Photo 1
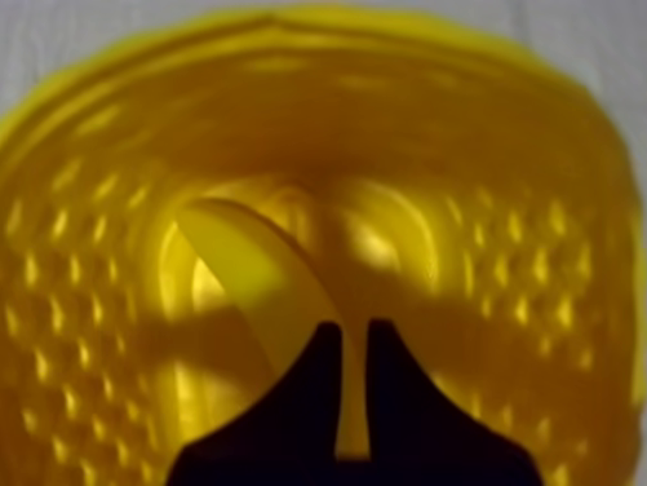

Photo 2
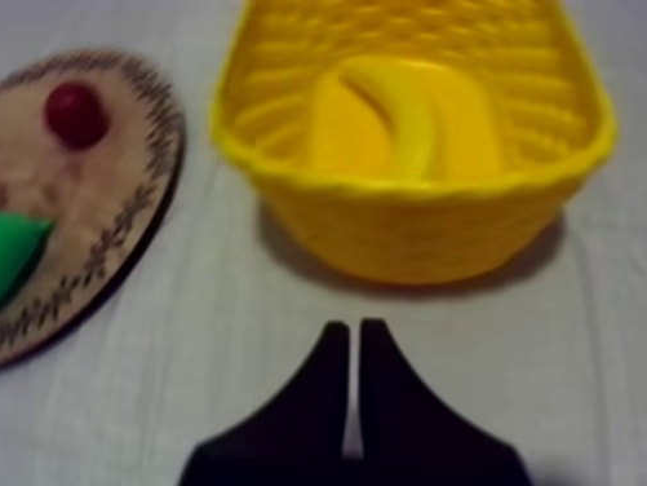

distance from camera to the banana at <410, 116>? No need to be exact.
It's 31 cm away.
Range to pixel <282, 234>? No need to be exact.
The depth is 29 cm.
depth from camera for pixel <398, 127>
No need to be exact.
31 cm, roughly.
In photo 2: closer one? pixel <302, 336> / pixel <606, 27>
It's pixel <302, 336>.
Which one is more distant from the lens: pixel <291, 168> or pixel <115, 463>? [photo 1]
Pixel <291, 168> is deeper.
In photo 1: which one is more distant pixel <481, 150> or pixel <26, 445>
It would be pixel <481, 150>.
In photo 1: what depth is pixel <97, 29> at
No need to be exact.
21 cm.
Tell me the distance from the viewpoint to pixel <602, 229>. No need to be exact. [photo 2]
Roughly 28 cm.
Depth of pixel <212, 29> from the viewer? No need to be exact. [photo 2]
Depth: 41 cm.
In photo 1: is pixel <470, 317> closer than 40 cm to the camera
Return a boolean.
True
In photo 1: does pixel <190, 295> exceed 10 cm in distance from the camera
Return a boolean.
True
